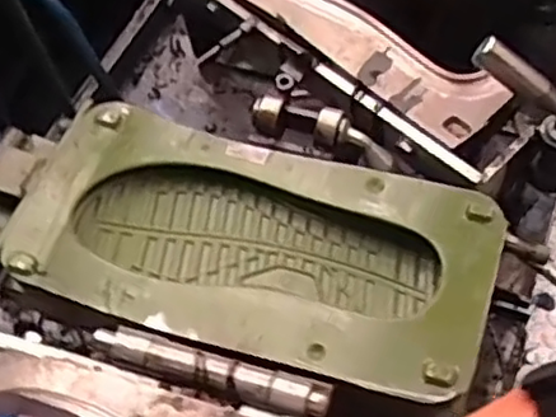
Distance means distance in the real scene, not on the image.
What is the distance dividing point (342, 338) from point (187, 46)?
505 mm

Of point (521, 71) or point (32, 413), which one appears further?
point (521, 71)

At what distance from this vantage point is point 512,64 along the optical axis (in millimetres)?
589

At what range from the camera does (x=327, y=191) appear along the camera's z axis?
59.9 cm

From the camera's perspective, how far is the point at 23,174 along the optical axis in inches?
24.33

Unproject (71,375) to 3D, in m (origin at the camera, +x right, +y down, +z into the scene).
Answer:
(-0.133, 0.109, 0.519)

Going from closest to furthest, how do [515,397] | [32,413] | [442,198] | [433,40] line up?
[515,397] → [32,413] → [442,198] → [433,40]

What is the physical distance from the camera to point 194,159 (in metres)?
0.619

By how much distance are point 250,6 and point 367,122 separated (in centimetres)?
16.3

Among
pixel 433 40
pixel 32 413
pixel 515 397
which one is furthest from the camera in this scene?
pixel 433 40

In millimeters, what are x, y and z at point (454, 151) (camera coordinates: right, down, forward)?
(143, -46, 622)

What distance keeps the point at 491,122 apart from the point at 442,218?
0.122m

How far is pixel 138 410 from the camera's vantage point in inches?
19.58

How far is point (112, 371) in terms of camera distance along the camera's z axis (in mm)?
527

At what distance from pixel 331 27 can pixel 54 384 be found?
1.216 ft

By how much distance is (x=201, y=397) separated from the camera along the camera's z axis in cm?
51.4

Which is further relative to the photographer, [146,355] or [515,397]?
[146,355]

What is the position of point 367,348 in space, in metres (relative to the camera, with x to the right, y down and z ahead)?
(0.060, 0.093, 0.515)

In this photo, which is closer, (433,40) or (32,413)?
(32,413)

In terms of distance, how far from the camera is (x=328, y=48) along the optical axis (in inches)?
26.39

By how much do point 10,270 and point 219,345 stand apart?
0.515 feet

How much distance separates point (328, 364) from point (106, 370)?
5.83 inches

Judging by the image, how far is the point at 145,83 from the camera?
35.27 inches
